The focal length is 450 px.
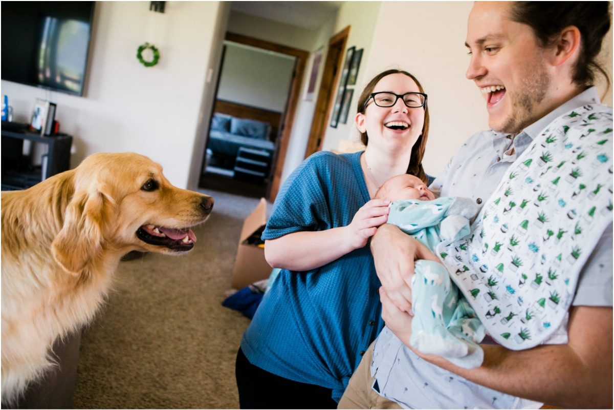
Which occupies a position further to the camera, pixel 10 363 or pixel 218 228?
pixel 218 228

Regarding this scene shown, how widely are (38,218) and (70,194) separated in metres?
0.10

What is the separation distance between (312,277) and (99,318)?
1836 mm

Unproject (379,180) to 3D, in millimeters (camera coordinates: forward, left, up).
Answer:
(1267, -206, 69)

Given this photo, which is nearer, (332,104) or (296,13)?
(332,104)

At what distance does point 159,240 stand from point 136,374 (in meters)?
1.02

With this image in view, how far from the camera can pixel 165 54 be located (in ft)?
13.5

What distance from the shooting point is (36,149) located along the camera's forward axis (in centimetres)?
424

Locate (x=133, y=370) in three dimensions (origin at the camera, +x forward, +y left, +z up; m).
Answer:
(2.20, 0.86, -0.81)

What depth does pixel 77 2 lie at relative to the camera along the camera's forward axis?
3793mm

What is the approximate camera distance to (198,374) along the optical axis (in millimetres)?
2275

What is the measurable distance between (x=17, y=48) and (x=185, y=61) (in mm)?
1387

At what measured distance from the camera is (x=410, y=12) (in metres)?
3.08

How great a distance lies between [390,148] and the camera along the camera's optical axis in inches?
48.4

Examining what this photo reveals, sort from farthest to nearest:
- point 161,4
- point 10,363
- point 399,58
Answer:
point 161,4 > point 399,58 > point 10,363

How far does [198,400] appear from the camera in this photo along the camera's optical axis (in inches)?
82.0

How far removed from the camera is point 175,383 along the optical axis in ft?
7.11

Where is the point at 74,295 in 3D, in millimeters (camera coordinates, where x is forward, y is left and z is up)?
(1243, 648, -252)

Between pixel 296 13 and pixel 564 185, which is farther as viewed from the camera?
pixel 296 13

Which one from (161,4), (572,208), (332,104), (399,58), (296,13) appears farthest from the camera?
(296,13)

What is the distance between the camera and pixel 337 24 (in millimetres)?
5324

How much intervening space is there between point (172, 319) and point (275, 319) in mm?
1788

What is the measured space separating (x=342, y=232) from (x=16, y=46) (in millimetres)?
4022
